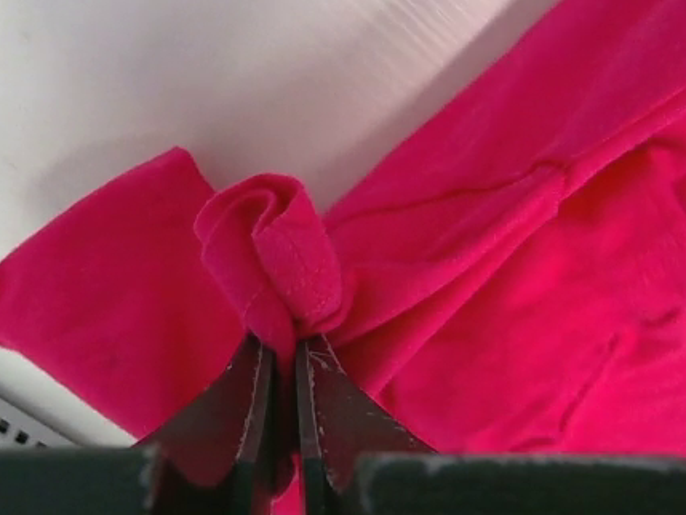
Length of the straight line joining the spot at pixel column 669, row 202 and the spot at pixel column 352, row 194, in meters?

0.096 m

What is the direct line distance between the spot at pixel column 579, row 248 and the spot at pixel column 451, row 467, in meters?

0.187 m

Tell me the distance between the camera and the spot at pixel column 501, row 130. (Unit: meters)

0.180 m

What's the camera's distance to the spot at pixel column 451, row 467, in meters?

0.034 m

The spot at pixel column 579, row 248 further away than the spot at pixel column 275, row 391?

yes

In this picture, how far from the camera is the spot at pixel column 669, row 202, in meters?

0.195 m

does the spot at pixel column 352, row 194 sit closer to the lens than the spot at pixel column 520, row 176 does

no

